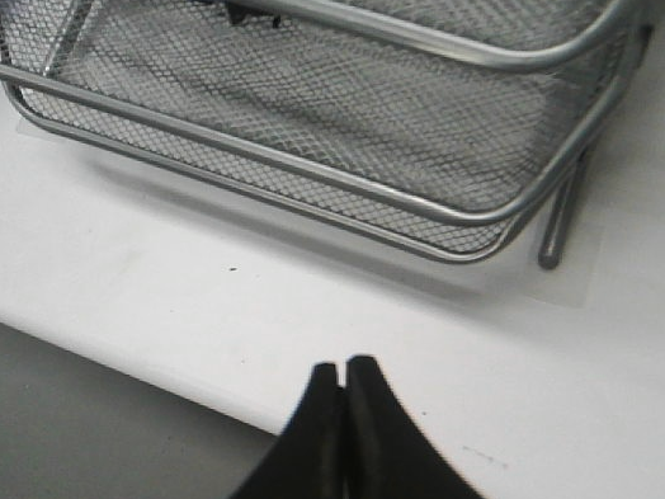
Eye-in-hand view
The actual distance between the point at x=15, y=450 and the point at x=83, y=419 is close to 5 inches.
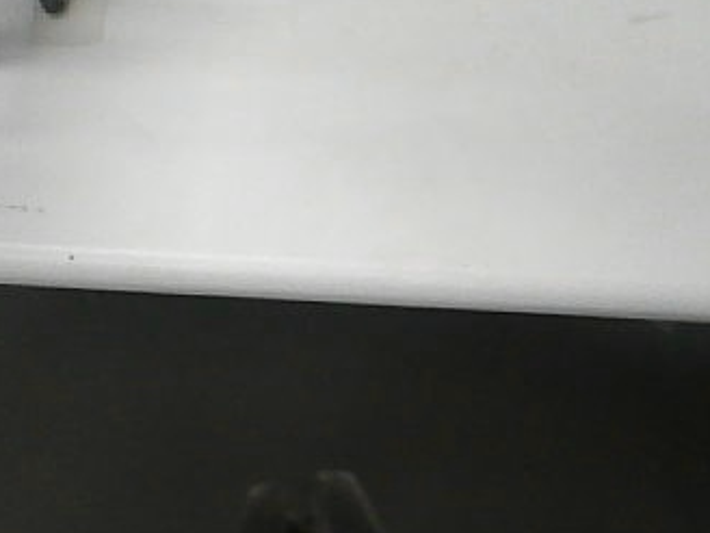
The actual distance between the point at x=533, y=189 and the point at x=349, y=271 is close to 3 inches.
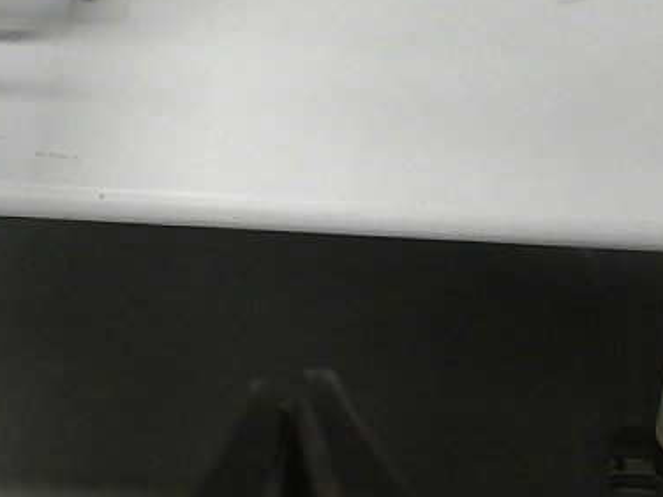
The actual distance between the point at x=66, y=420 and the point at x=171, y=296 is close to 8 inches.
